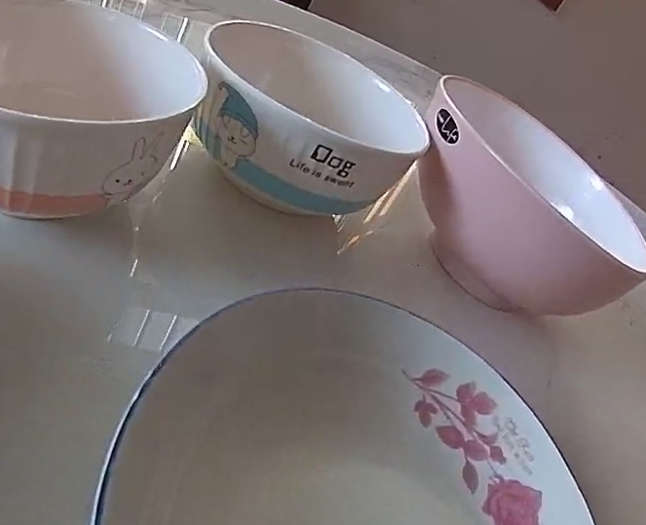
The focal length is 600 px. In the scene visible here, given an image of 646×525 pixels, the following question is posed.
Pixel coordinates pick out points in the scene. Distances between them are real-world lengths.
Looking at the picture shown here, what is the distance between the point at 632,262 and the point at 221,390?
0.847ft

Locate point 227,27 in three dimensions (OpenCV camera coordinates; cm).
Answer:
(-4.0, -11.9, 28.3)

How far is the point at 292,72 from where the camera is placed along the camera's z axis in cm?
31.9

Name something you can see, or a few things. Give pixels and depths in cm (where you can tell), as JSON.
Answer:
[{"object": "pink bowl", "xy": [541, 203], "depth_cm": 25.1}, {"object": "table", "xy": [43, 319], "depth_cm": 17.9}, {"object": "rabbit bowl", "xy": [54, 115]}, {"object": "dog bowl", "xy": [305, 124], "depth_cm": 23.3}]

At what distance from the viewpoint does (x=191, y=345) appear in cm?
13.5

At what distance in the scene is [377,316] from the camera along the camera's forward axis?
0.609 ft

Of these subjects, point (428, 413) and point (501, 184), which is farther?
point (501, 184)

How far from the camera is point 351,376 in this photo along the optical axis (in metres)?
0.183

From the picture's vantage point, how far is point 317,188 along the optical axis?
256 mm

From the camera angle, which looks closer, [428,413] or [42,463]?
[42,463]

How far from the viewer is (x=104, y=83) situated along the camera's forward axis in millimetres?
246

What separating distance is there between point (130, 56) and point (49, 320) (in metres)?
0.127

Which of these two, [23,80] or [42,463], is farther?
[23,80]

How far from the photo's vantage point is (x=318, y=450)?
0.169 meters

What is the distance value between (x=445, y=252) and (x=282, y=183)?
112 mm

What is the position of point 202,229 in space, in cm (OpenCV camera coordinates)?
(-5.1, -1.4, 25.2)

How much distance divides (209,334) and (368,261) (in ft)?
0.539

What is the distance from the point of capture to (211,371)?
0.142 meters
